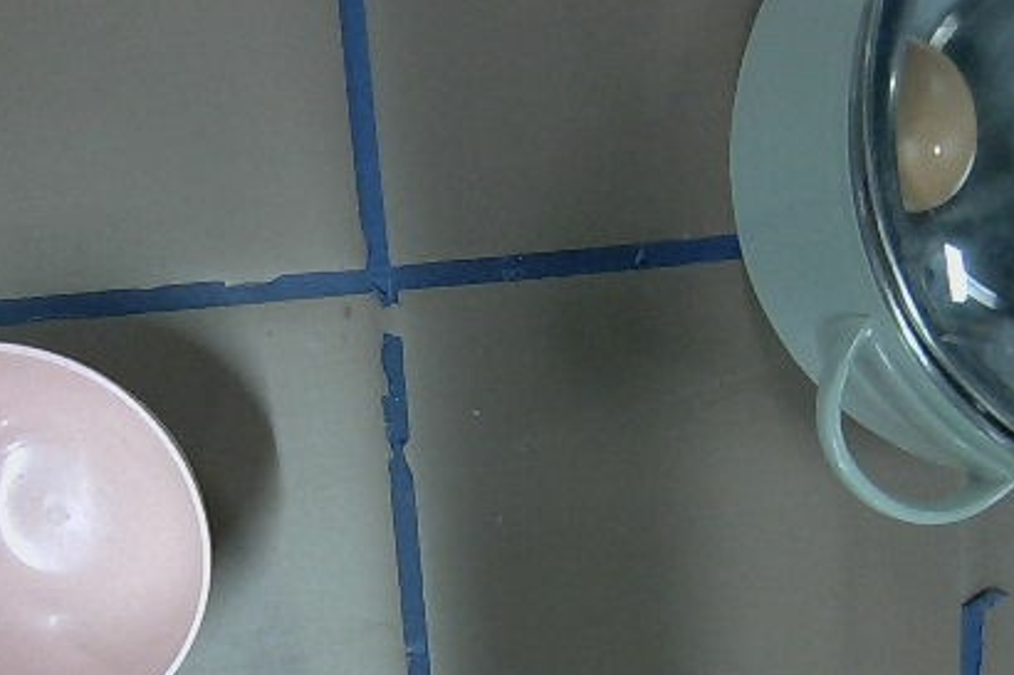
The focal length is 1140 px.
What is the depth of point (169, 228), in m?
0.45
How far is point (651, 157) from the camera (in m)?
0.45
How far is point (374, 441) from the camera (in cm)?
46.8
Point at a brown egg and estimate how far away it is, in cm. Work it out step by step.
Position in the image: (936, 117)
Opposite edges: (936, 50), (936, 206)
Size in pixels = 206 - 50 = 156 px
Physical size: about 5.2 cm
Distance from the camera = focal length * physical size / size in pixels = 1140 * 5.2 / 156 = 38.0 cm
